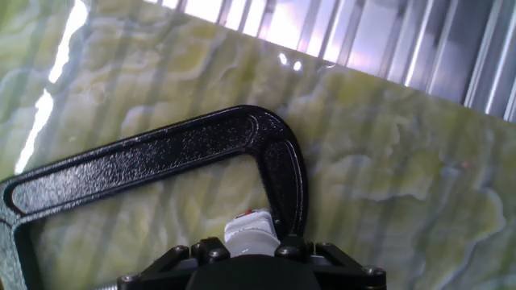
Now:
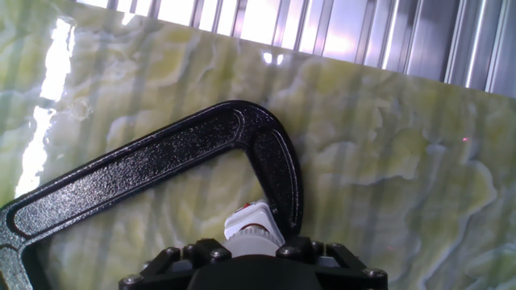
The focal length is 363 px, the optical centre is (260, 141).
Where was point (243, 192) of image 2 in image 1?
[253, 196]
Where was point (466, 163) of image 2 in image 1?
[478, 189]
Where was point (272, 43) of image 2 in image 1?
[296, 49]
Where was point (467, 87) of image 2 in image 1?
[486, 113]
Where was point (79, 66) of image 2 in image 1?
[100, 51]
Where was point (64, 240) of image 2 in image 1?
[66, 223]
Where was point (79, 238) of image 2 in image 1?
[81, 222]
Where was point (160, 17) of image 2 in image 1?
[187, 11]
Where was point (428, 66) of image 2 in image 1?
[450, 88]
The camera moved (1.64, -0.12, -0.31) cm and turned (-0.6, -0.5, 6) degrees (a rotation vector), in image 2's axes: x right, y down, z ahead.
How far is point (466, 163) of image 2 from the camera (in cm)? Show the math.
Same point in image 1: (478, 189)
Lens distortion: small
Without the rotation = (478, 189) rotated by (0.6, 0.5, -6) degrees = (486, 162)
Parallax in x = 486 − 466 = 20 px
Pixels from centre = 486 − 260 = 226 px
Depth = (focal length × move right − pixels from centre × move ahead) ÷ parallax = (363 × 1.64 − 226 × (-0.31)) ÷ 20 = (595.32 − (-70.06)) ÷ 20 = 665.38 ÷ 20 = 33.3 cm
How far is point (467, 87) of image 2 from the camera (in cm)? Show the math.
Same point in image 1: (486, 113)
Lens distortion: small
Without the rotation = (486, 113) rotated by (0.6, 0.5, -6) degrees = (486, 85)
Parallax in x = 486 − 467 = 19 px
Pixels from centre = 486 − 260 = 226 px
Depth = (focal length × move right − pixels from centre × move ahead) ÷ parallax = (363 × 1.64 − 226 × (-0.31)) ÷ 19 = (595.32 − (-70.06)) ÷ 19 = 665.38 ÷ 19 = 35.0 cm
